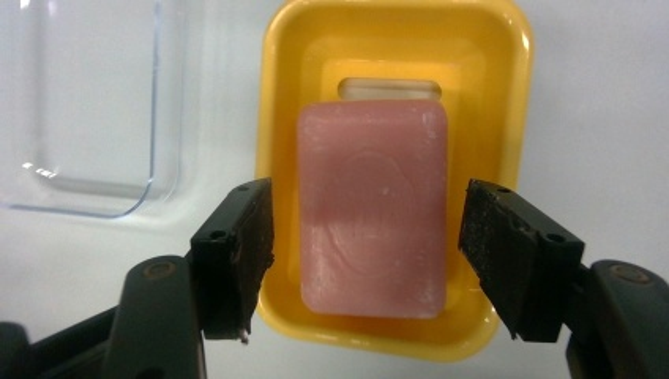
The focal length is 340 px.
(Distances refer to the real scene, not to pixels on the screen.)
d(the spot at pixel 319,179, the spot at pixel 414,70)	6 centimetres
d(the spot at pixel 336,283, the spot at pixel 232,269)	6 centimetres
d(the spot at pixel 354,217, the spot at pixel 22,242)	20 centimetres
